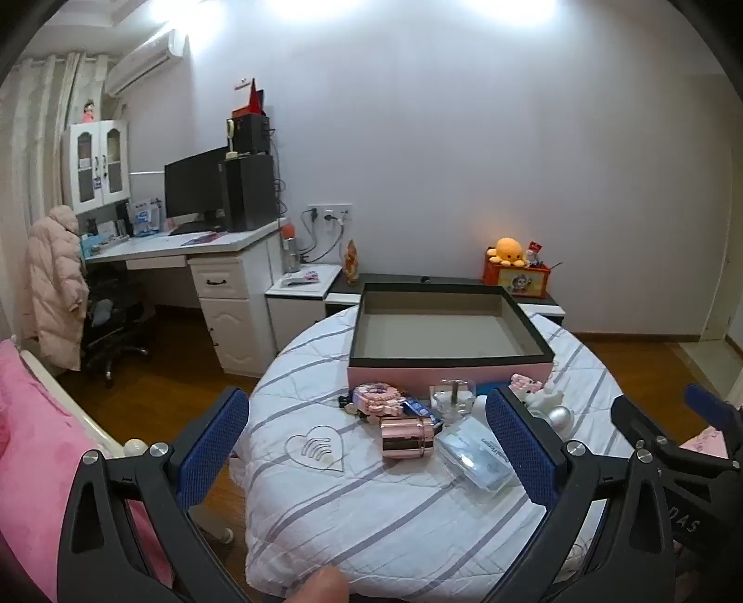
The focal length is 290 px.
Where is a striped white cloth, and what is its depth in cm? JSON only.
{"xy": [406, 530], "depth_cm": 19.4}
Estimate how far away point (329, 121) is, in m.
1.27
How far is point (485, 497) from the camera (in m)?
0.22
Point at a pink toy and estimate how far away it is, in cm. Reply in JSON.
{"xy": [372, 398], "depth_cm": 30.7}
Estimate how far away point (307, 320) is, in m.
1.37
